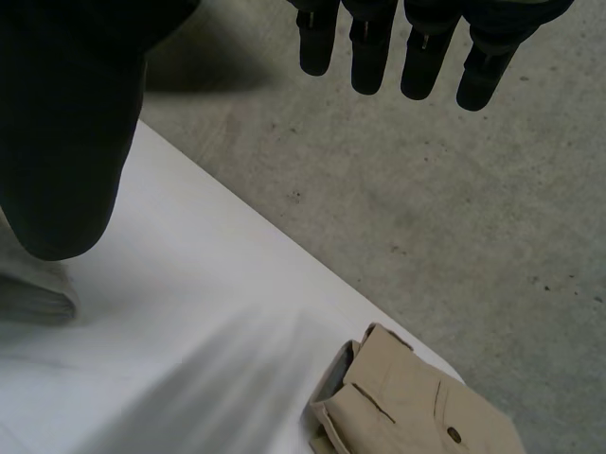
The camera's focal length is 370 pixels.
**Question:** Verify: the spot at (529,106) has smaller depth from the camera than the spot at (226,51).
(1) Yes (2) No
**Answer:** (1) Yes

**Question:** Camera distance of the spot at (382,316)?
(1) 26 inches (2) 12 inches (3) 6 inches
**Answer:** (1) 26 inches

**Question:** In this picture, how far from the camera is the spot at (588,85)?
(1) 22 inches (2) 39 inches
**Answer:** (1) 22 inches

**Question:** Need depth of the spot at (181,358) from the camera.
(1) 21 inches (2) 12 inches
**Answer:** (2) 12 inches

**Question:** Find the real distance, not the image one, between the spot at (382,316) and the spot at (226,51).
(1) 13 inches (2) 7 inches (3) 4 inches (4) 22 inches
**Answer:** (4) 22 inches

